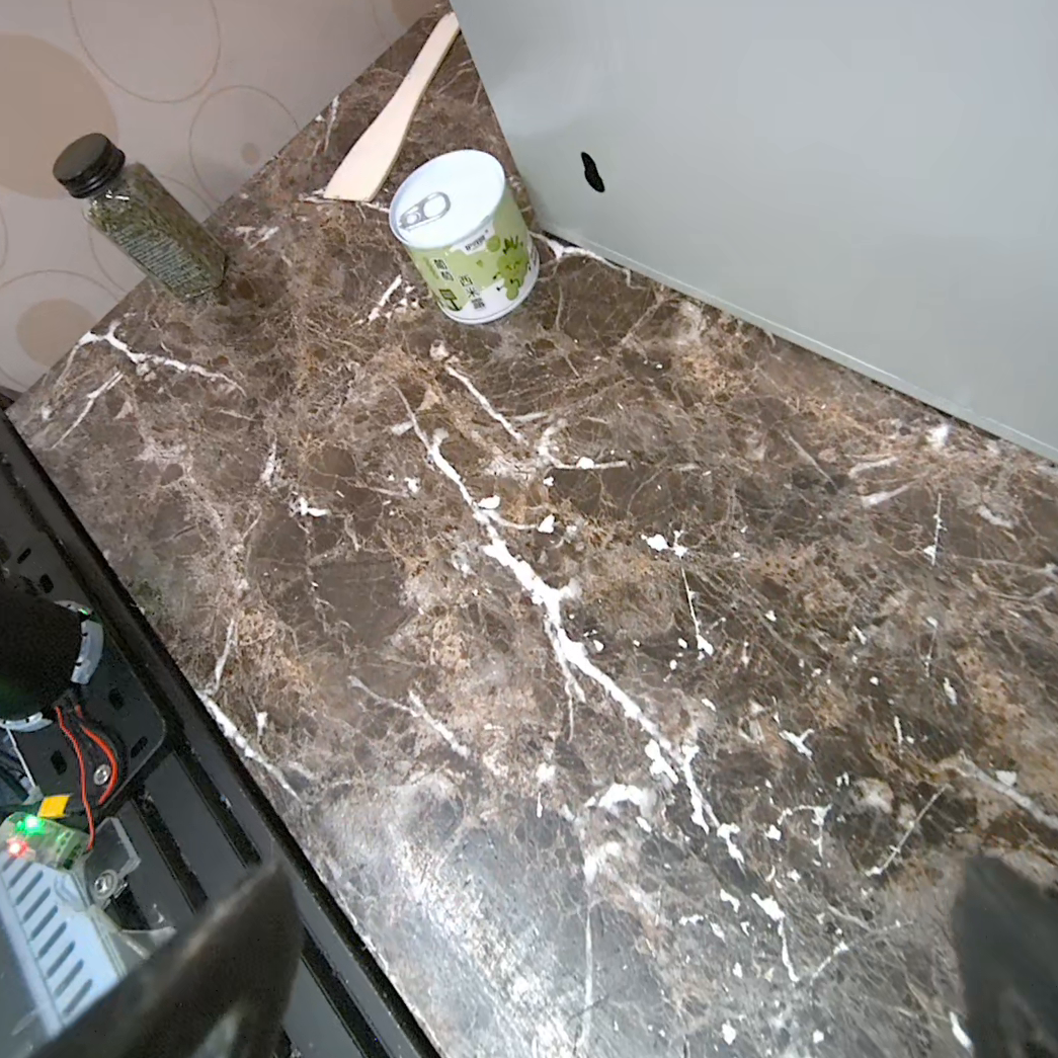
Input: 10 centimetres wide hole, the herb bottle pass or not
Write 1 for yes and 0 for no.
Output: 1
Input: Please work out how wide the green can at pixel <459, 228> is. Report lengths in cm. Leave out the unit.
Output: 7.0
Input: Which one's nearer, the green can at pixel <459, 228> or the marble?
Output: marble
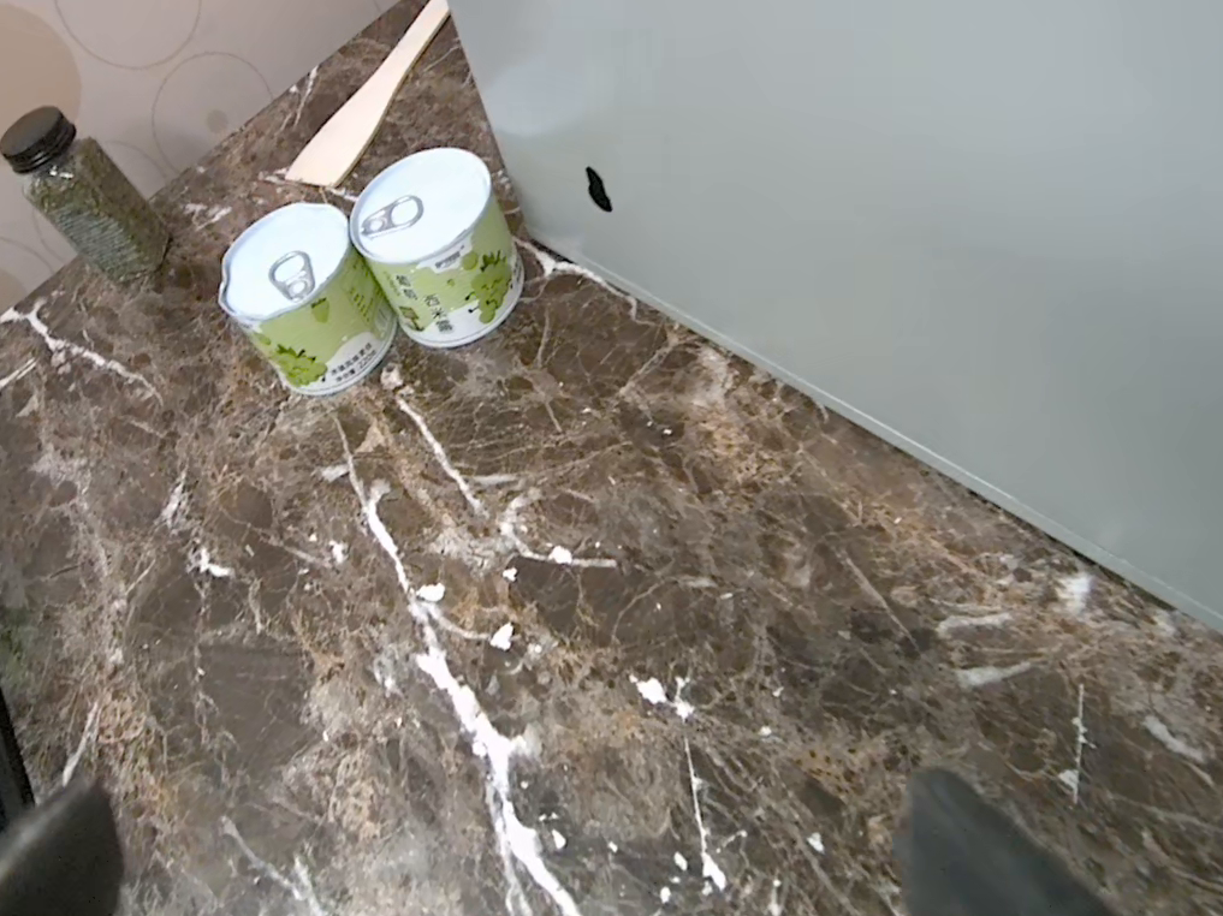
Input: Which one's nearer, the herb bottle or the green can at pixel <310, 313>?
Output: green can
